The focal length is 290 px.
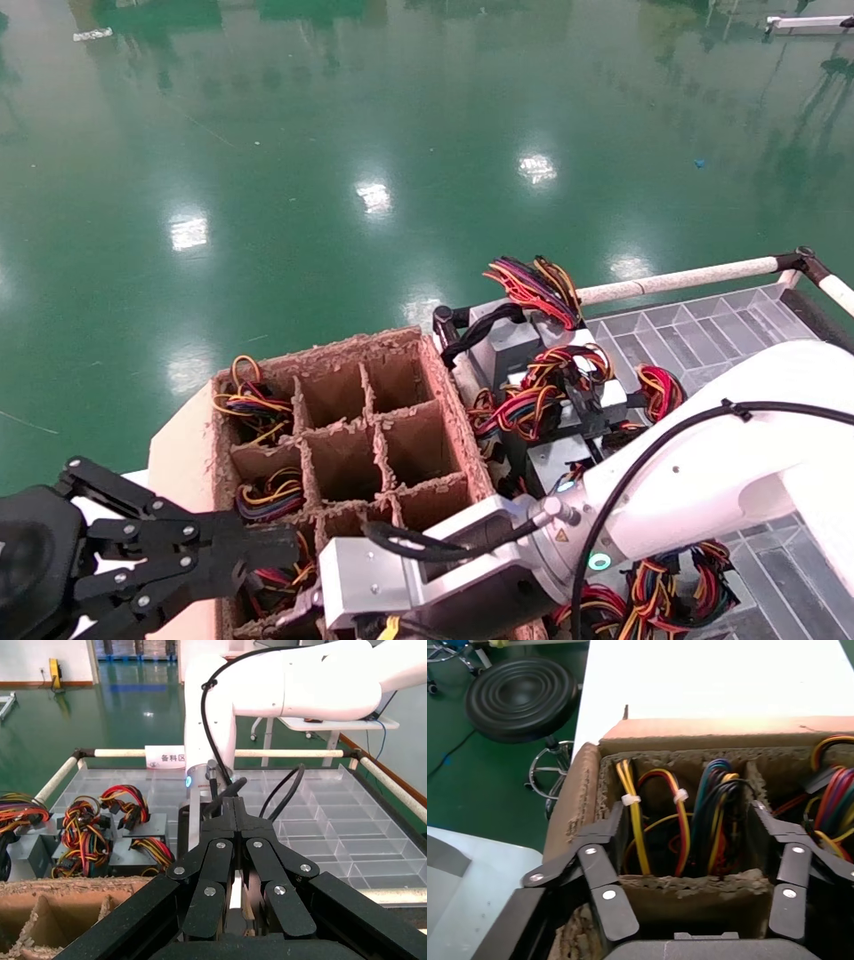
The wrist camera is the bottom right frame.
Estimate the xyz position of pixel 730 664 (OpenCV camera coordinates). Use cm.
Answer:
(20.7, -31.3, 65.3)

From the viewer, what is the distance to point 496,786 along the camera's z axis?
138.5 cm

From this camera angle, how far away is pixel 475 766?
145.9 cm

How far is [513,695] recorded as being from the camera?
89.8 centimetres

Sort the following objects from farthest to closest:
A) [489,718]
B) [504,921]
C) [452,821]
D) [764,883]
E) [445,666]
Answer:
[445,666]
[452,821]
[489,718]
[764,883]
[504,921]

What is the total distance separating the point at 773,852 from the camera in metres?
0.11

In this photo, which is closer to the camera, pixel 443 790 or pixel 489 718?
pixel 489 718

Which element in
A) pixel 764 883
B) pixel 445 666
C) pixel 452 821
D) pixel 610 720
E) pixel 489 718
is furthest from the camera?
pixel 445 666

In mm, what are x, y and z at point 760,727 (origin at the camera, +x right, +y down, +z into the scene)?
(81, -49, 189)

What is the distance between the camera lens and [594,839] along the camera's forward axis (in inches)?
4.72

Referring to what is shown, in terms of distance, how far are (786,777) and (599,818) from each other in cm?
13.6

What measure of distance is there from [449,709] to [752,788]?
1911 mm

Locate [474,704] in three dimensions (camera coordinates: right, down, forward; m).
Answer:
(-0.476, -0.275, 0.884)

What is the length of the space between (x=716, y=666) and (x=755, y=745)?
1.795ft

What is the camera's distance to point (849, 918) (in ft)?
0.27

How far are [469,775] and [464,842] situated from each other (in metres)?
0.48

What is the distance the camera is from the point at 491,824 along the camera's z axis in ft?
4.27

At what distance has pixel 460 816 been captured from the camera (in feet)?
4.39

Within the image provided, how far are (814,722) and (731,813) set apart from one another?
89mm

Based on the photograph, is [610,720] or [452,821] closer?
[610,720]

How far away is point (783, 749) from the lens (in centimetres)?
18.6

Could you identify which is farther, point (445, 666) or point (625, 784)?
point (445, 666)

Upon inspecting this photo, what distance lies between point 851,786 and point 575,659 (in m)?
1.60
